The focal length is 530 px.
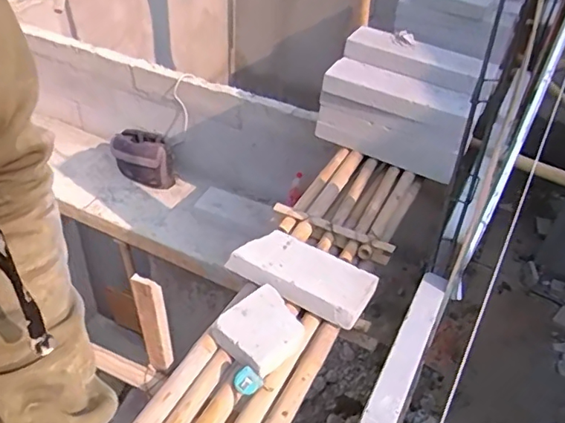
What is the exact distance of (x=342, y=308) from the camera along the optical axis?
1549 millimetres

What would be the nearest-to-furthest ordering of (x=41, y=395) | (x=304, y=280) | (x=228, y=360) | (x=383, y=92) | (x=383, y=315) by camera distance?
(x=41, y=395) → (x=228, y=360) → (x=304, y=280) → (x=383, y=92) → (x=383, y=315)

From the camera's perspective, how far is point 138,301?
50.70 inches

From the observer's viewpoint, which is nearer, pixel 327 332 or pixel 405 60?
pixel 327 332

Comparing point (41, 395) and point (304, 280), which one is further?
point (304, 280)

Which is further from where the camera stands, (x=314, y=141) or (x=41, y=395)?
(x=314, y=141)

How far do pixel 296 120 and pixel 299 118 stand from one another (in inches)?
1.13

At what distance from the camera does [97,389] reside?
1.260 feet

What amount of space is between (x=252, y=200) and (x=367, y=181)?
913mm

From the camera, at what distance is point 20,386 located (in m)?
0.322

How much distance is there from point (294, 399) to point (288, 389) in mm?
30

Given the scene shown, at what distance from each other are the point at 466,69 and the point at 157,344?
1.644 metres

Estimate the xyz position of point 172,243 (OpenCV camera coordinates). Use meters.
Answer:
(-0.607, 0.174, 2.918)

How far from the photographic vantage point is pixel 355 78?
2.156 meters

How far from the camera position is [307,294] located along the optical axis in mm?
1587

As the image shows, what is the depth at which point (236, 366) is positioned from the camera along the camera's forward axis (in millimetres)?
1451

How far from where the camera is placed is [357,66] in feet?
7.339

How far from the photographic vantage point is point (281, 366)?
1.481 meters

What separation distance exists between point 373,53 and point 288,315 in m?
1.240

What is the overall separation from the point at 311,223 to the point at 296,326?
0.458m

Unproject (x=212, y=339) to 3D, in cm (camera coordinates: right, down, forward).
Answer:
(-20.1, 36.7, 151.7)

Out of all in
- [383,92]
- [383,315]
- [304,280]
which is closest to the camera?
[304,280]

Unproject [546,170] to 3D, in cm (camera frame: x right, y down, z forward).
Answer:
(130.9, -20.5, 263.5)
